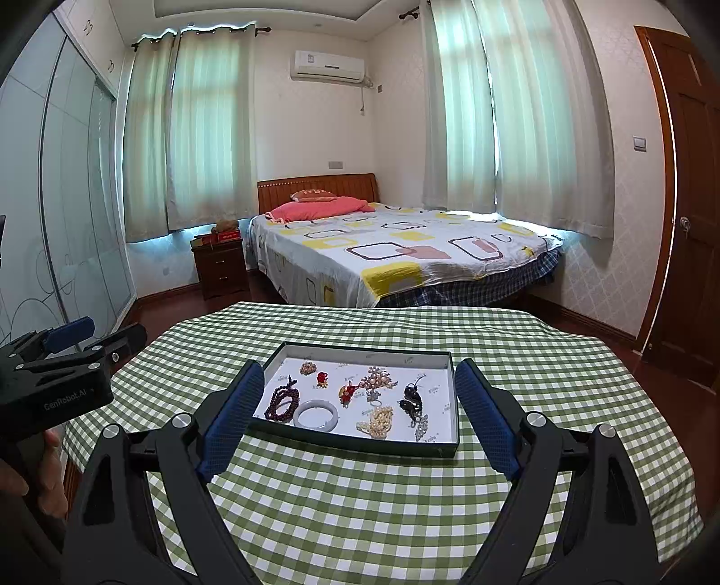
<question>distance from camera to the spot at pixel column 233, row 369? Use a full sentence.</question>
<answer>Seen from the camera, the spot at pixel column 233, row 369 lies at a depth of 0.51 m.</answer>
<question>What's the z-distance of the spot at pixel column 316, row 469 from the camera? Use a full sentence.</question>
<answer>The spot at pixel column 316, row 469 appears at a camera distance of 0.30 m.</answer>
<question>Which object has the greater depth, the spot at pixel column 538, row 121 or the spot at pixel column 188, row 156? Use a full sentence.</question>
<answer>Ranking the spot at pixel column 538, row 121 and the spot at pixel column 188, row 156 by depth, the farther comes out as the spot at pixel column 188, row 156.</answer>
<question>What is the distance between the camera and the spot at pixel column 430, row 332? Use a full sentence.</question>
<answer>The spot at pixel column 430, row 332 has a depth from the camera of 0.60 m.</answer>
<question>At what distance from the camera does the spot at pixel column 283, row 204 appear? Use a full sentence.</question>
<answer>The estimated depth of the spot at pixel column 283, row 204 from the camera is 2.43 m.</answer>
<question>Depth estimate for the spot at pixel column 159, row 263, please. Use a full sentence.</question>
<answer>The distance between the lens and the spot at pixel column 159, row 263 is 2.14 m.</answer>
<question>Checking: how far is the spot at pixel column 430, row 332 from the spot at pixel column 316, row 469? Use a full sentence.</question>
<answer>distance from the spot at pixel column 430, row 332 to the spot at pixel column 316, row 469 is roughly 0.39 m</answer>
